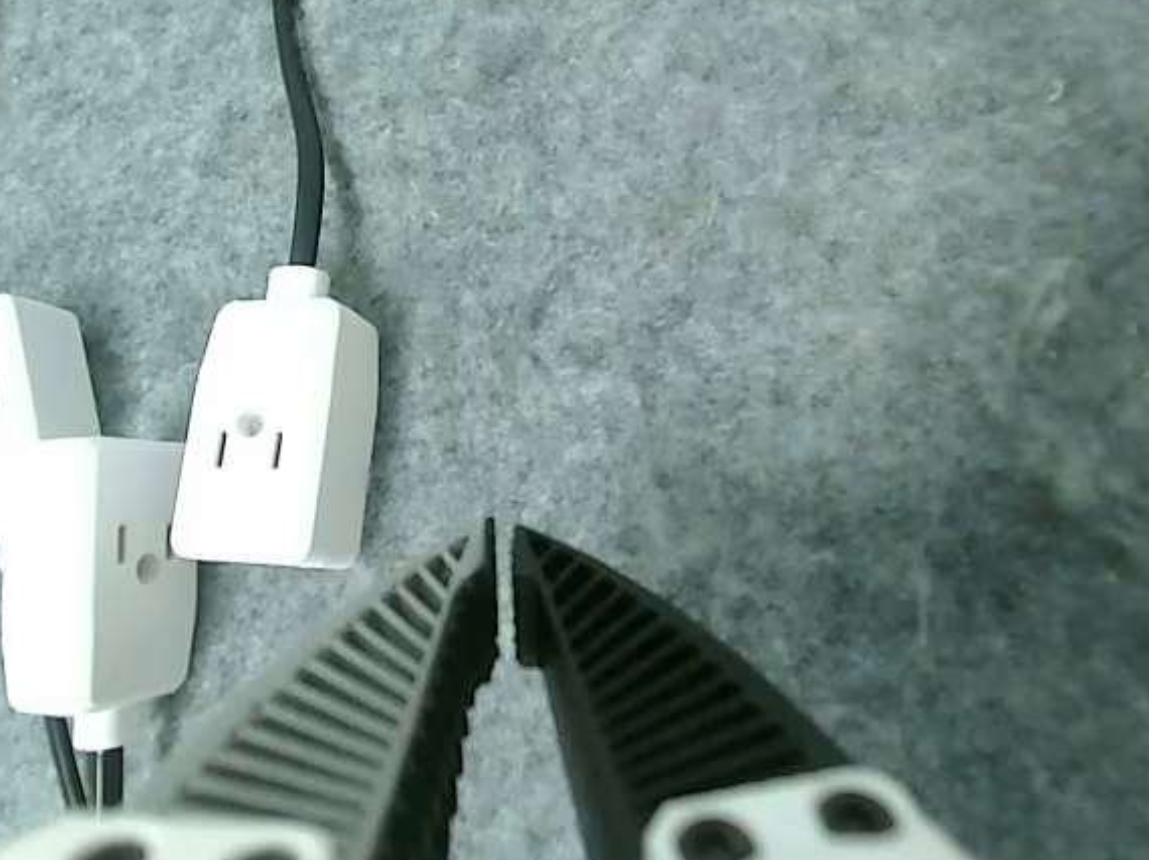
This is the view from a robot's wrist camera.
With pixel x growing to the right, is the x of the white plug located at column 273, row 492 minus the x of the grey felt located at column 783, row 244 negative or positive?
[1] positive
[2] negative
Answer: [2]
Sorting the grey felt located at column 783, row 244 and the white plug located at column 273, row 492 by pixel x in ascending order, which comes first, the white plug located at column 273, row 492 or the grey felt located at column 783, row 244?
[1] the white plug
[2] the grey felt
Answer: [1]
